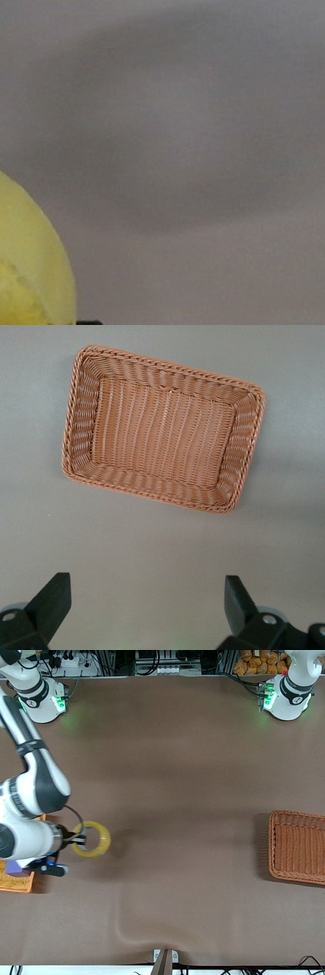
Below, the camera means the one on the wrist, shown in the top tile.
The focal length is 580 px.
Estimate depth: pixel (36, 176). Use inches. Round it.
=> 12 in
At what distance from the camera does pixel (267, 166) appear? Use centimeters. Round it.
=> 30 cm
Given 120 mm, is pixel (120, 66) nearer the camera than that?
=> no
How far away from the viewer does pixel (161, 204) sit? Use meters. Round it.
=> 0.31 m
